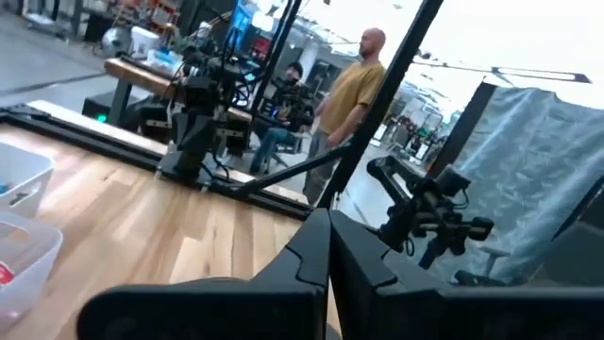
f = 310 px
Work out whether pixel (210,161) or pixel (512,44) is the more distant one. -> pixel (512,44)
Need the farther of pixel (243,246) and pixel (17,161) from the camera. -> pixel (243,246)
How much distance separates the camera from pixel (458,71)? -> 3.868 meters
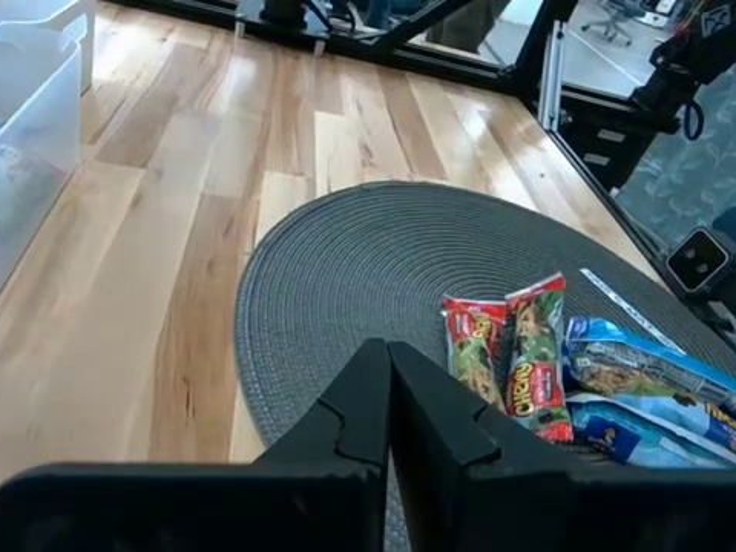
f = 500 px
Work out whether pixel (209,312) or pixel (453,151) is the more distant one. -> pixel (453,151)
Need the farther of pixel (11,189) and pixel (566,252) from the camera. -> pixel (566,252)
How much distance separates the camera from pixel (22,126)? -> 0.247 meters
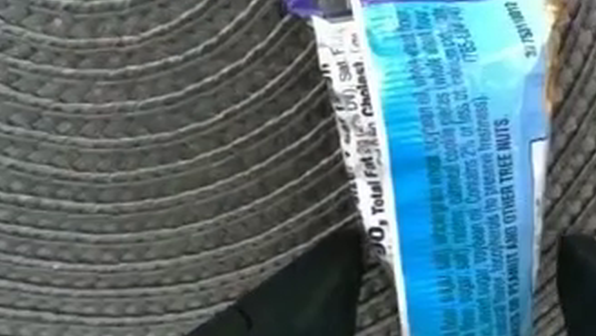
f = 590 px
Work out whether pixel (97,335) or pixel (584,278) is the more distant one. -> pixel (97,335)
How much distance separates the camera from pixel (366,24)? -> 0.072 meters
